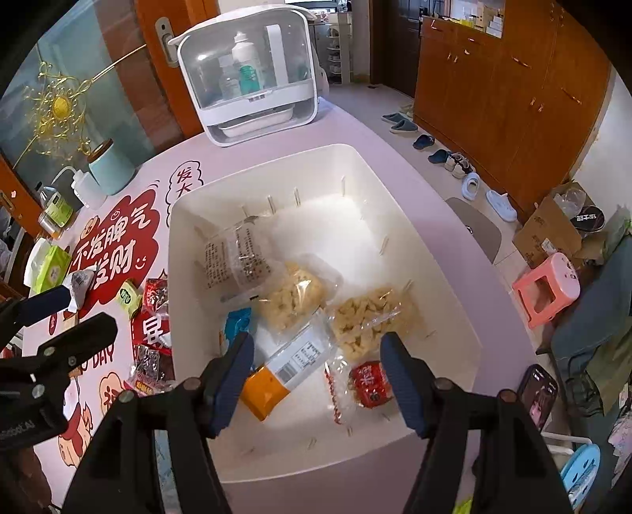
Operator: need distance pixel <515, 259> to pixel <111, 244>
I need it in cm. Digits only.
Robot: 175.3
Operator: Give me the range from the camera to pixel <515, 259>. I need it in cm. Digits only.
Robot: 107.1
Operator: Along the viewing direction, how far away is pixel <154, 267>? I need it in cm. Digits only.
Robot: 32.8
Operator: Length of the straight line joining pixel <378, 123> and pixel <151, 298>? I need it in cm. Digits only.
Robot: 216.5
